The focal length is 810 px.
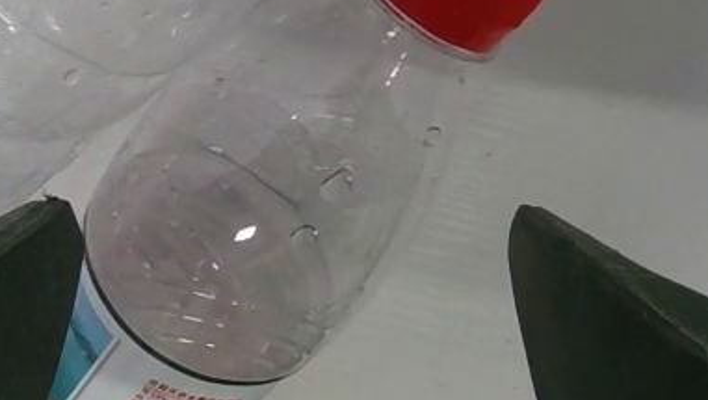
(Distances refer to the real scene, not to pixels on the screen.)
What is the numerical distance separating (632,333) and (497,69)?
0.100 meters

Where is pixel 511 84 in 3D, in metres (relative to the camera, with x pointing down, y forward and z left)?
(-0.026, 0.183, -0.036)

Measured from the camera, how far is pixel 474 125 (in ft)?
0.629

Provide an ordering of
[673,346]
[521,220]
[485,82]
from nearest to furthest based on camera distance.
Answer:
[673,346] < [521,220] < [485,82]

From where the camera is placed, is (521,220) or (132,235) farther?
(132,235)

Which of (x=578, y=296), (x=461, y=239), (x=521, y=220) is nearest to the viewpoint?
(x=578, y=296)

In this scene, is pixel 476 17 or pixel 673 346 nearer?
pixel 673 346

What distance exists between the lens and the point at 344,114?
15.2 cm

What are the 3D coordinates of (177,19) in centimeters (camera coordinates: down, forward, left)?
(-3.1, 13.5, 3.0)

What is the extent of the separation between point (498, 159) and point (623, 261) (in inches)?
3.34

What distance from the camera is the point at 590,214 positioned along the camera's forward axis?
20.1 centimetres

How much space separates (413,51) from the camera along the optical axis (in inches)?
5.61

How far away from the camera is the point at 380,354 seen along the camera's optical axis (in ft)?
0.811

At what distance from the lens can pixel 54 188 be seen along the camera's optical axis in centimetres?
22.8

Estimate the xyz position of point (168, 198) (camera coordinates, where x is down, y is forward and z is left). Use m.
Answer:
(-0.001, 0.159, 0.037)

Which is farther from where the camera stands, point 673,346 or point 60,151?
point 60,151

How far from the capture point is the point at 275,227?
0.534 ft

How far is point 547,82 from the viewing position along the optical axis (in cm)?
18.2

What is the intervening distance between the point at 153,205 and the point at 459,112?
0.075 metres

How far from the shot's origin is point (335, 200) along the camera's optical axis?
16.2cm

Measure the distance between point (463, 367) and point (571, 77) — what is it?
100 millimetres

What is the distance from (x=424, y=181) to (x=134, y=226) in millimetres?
76

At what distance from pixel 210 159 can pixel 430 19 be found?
52 mm
